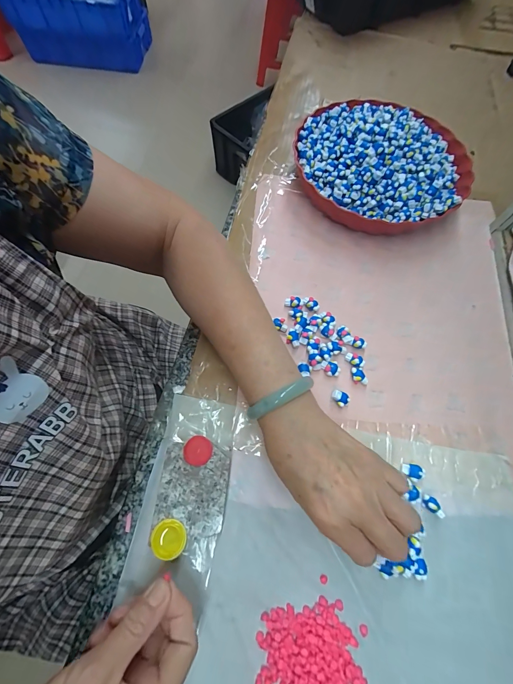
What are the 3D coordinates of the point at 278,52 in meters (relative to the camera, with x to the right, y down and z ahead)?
(0.158, -2.018, 2.049)

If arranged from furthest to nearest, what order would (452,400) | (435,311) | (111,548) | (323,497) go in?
(435,311), (452,400), (111,548), (323,497)

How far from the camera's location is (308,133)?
1.388ft

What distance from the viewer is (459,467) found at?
298 mm

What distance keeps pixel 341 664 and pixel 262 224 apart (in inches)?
18.23

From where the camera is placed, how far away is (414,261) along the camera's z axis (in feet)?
1.317

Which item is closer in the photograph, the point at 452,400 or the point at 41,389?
the point at 41,389

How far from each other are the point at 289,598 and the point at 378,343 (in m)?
0.267

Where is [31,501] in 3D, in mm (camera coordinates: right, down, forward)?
(-154, 110, 202)

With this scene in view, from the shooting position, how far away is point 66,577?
12.48 inches

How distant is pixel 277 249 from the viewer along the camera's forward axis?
0.399m

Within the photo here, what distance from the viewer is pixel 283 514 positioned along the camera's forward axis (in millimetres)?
274

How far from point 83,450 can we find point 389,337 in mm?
332

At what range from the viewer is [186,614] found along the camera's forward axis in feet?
0.701

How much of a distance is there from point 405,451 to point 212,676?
25.0 centimetres

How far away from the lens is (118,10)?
73.54 inches

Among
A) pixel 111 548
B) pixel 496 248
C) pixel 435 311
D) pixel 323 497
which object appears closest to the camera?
pixel 323 497

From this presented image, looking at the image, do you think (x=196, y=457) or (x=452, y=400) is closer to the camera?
(x=196, y=457)

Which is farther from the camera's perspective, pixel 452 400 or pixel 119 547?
pixel 452 400

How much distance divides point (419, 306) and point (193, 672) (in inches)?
16.83

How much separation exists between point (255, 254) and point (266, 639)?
1.275ft

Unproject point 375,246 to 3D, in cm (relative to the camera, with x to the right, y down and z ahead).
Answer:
(16.5, -13.3, 40.8)

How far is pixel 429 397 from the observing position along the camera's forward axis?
0.327m
